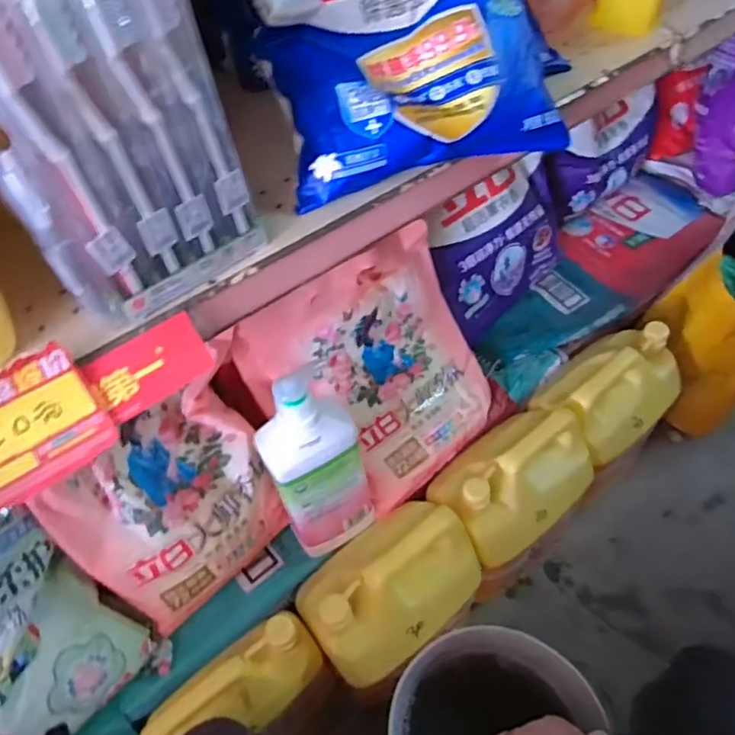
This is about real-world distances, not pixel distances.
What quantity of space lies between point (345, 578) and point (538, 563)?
0.366 metres

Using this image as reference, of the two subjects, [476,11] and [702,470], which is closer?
[476,11]

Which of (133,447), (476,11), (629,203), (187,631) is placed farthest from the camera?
(629,203)

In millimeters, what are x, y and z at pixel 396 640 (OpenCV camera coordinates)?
(30, 282, 612)

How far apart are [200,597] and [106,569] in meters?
0.106

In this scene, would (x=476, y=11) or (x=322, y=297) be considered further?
(x=322, y=297)

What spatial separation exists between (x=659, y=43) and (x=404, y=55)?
1.038ft

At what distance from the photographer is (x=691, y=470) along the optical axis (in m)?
0.932

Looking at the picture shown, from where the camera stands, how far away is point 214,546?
2.010ft

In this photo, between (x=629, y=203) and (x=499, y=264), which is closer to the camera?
(x=499, y=264)

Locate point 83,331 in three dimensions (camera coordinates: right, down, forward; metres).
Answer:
(-0.188, -0.024, 0.391)

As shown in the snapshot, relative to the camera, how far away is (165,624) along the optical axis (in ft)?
2.054

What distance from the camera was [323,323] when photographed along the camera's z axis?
2.248 ft

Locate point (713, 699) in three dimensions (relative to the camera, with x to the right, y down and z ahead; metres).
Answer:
(0.331, 0.317, 0.565)

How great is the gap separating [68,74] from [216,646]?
1.869 ft

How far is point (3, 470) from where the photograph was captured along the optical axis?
1.229ft

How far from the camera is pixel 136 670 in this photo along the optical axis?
61.3 centimetres

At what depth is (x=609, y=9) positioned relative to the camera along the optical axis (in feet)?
2.029

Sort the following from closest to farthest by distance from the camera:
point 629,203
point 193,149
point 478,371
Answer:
point 193,149 → point 478,371 → point 629,203

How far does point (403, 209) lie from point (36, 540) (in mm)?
445

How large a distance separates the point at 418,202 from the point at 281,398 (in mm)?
212

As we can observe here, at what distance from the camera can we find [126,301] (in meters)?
0.392

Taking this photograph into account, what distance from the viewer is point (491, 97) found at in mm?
468
